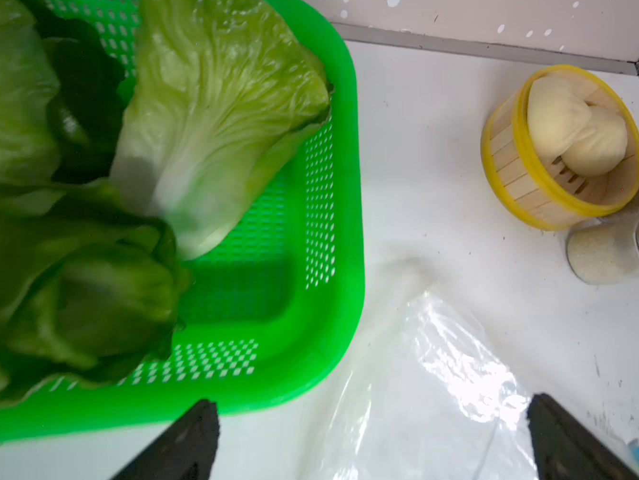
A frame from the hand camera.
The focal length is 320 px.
Euclidean the green basket near (350, 206)–point (495, 274):
8 inches
Euclidean point (485, 137)–point (400, 463):
13 inches
farther from lens, point (400, 463) or the green basket near (350, 206):
point (400, 463)
